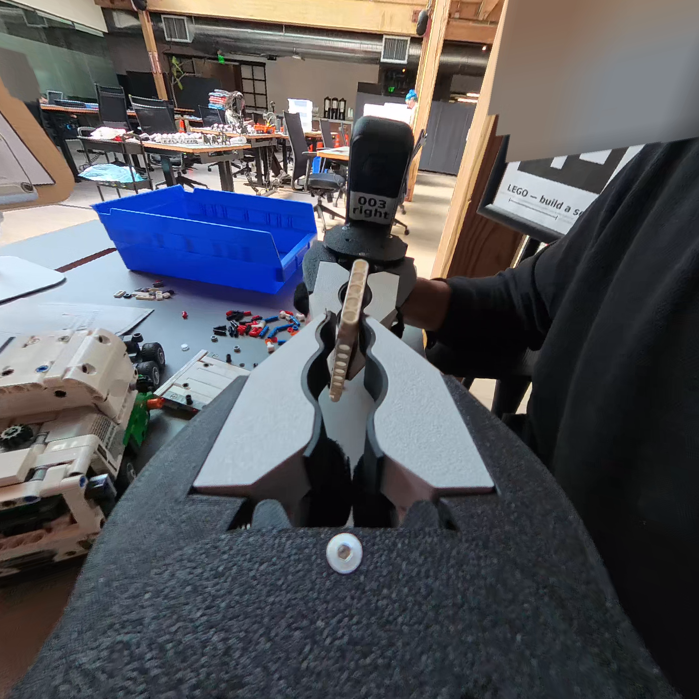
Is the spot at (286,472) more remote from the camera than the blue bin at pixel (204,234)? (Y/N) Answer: N
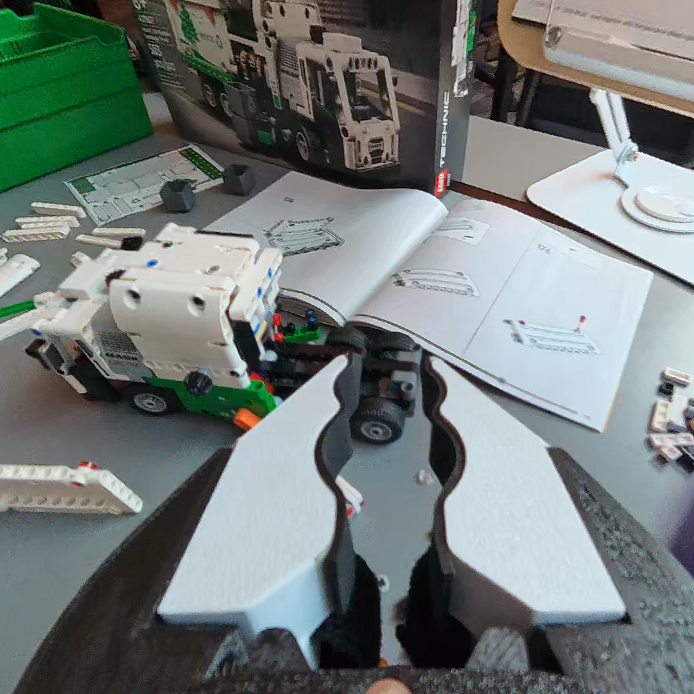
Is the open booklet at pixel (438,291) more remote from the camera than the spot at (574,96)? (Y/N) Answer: N
